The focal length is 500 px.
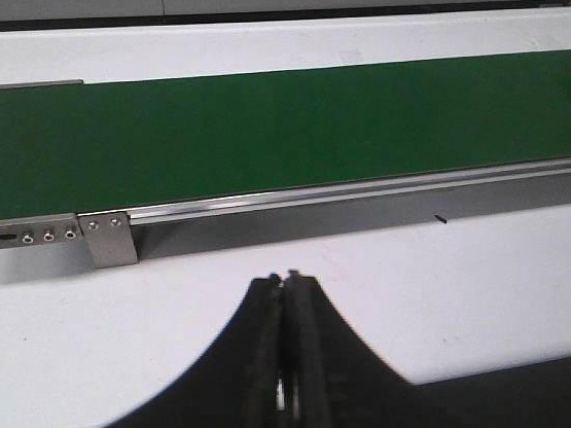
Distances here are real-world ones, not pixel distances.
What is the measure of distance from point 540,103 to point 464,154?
118 millimetres

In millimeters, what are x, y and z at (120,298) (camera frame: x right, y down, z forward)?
(-130, 67, 403)

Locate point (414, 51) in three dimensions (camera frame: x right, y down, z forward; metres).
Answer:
(0.165, -0.208, 0.644)

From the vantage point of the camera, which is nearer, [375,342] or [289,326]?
[289,326]

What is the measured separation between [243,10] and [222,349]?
0.639m

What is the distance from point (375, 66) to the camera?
0.500m

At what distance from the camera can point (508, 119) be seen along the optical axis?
464mm

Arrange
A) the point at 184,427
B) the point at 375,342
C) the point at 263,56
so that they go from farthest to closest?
the point at 263,56 > the point at 375,342 > the point at 184,427

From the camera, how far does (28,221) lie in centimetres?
35.4

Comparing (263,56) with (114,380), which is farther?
(263,56)

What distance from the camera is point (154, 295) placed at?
1.336 ft

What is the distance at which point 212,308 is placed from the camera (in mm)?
404

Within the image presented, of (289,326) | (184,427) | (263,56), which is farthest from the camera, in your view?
(263,56)

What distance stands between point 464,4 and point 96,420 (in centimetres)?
68.9

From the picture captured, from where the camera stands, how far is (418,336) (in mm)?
402

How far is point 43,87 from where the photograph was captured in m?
0.445

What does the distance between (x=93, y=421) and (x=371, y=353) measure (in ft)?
1.057

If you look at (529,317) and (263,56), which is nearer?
(529,317)

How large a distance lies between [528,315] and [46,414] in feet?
1.218

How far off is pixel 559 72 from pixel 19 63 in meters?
0.584

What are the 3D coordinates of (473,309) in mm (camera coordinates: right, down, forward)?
(155, 78, 421)

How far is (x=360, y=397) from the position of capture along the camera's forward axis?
7.1 cm

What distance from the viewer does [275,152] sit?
416 mm
